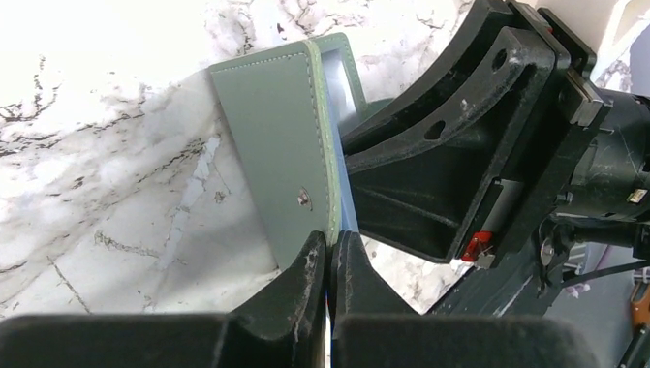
- the spot at 361,117 minus the spot at 253,82 depth: 6 centimeters.
- the spot at 329,55 minus the spot at 577,159 depth: 7 centimeters.
- the spot at 150,140 depth from viewpoint: 17 centimeters.
- distance camera to the spot at 514,197: 16 centimeters.
- point-to-point distance the spot at 329,55–the spot at 361,117: 3 centimeters.
- depth at the spot at 405,197: 18 centimeters.
- line length the spot at 405,197 to the spot at 577,159: 7 centimeters.
